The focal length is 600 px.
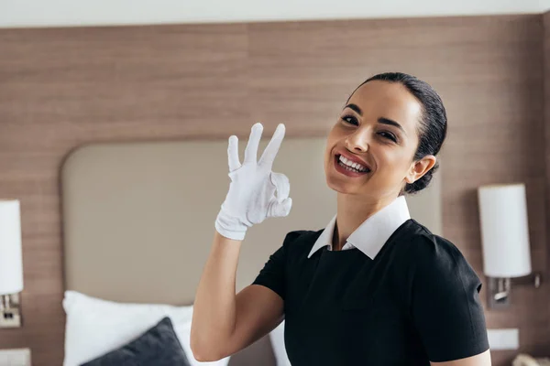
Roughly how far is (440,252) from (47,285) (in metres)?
2.14

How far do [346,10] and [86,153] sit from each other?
52.3 inches

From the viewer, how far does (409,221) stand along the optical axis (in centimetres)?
113

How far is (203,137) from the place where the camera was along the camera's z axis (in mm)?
2678

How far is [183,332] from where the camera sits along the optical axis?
2400 mm

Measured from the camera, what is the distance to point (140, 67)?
2664mm

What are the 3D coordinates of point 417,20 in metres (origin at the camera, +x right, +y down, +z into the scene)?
(0.65, -0.74, 2.70)

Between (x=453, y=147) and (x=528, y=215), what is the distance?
48 centimetres

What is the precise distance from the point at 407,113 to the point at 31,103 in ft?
6.75

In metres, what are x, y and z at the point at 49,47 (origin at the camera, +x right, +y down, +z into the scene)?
(-1.00, -0.60, 2.64)

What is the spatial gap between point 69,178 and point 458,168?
5.75ft

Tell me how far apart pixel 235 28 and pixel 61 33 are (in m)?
0.77

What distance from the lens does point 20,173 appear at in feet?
8.70

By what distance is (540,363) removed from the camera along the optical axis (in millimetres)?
2670

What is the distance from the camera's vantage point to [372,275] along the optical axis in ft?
3.46

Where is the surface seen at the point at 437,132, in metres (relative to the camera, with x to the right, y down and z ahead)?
(0.31, -0.10, 1.15)

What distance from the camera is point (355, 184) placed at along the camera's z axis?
3.58 ft

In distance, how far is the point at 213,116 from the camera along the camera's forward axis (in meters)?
2.68
